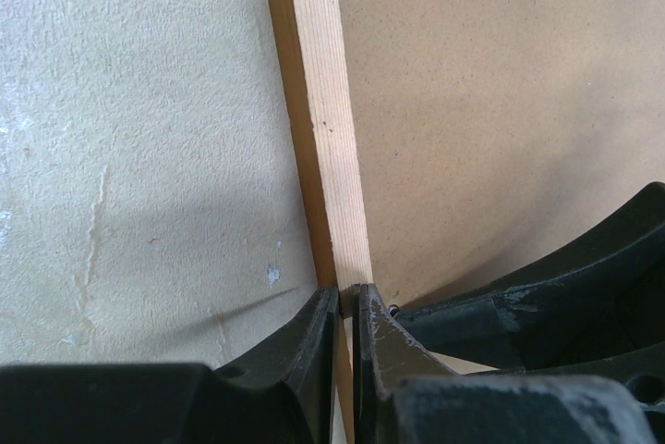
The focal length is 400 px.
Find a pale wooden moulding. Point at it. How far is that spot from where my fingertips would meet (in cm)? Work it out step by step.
Where the fingertips would meet: at (348, 293), depth ≈ 14.8 cm
Pale wooden moulding: at (327, 139), depth ≈ 12.9 cm
Ahead = object depth - fingertip depth = 12.9 - 14.8 = -1.9 cm
Right of the fingertips ≈ -0.6 cm
Down from the fingertips ≈ -5.3 cm
Total distance = √(ahead² + right² + down²) = √((-1.9)² + (-0.6)² + (-5.3)²) = 5.7 cm
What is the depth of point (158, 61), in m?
0.114
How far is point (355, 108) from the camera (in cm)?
14.2
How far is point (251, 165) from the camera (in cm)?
13.5
